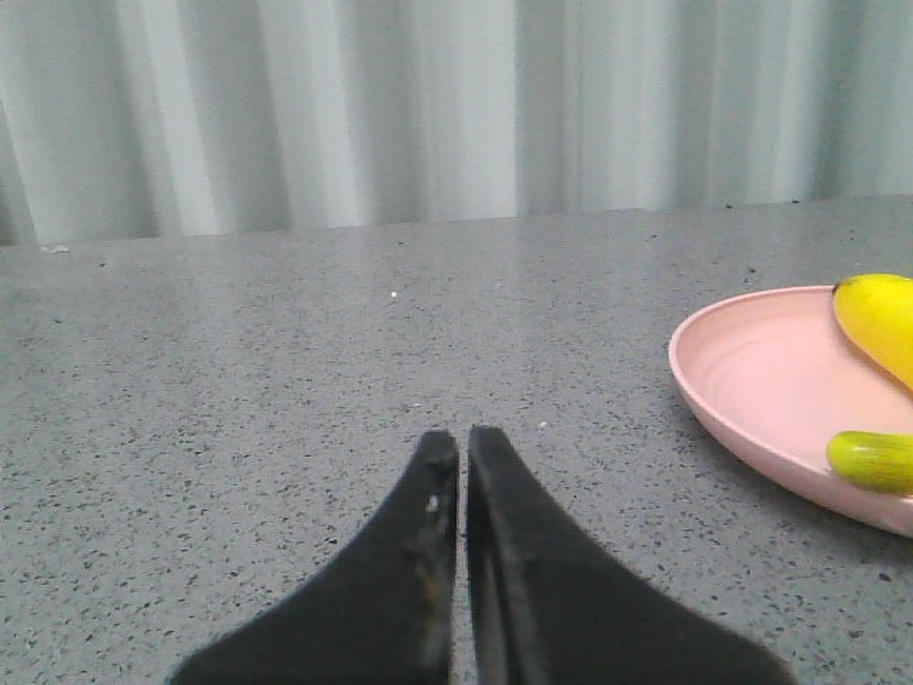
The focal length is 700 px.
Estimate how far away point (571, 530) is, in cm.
8.2
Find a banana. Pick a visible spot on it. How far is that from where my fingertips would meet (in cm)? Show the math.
Where the fingertips would meet: at (455, 514), depth ≈ 11.6 cm
Banana: at (873, 460), depth ≈ 21.0 cm
Ahead = object depth - fingertip depth = 21.0 - 11.6 = 9.4 cm
Right of the fingertips ≈ 12.3 cm
Down from the fingertips ≈ 1.0 cm
Distance = √(ahead² + right² + down²) = √(9.4² + 12.3² + 1.0²) = 15.5 cm
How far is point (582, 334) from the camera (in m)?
0.415
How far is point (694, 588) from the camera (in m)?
0.223
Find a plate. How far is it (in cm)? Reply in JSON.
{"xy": [772, 377], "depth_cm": 34.2}
